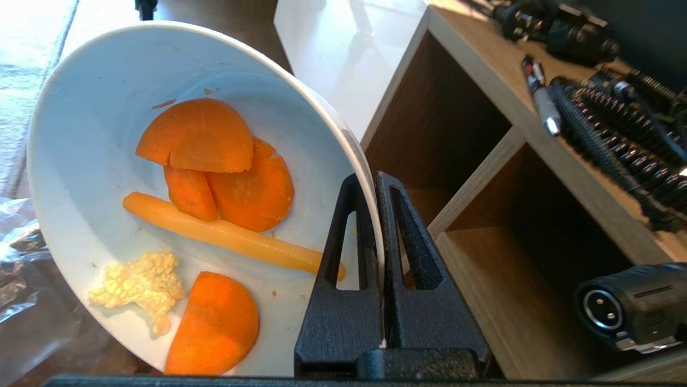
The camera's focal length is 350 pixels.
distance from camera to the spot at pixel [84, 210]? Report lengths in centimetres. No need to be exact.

About 13 cm from the camera.

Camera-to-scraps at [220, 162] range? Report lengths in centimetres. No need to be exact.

The camera is 13 cm from the scraps at [220, 162].

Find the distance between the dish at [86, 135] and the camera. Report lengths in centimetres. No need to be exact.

Estimated at 12 cm.

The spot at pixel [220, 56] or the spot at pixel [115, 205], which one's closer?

The closer one is the spot at pixel [220, 56].

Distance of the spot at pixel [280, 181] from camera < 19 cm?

yes

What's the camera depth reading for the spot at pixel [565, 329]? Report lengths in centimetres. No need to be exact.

Roughly 33 cm.

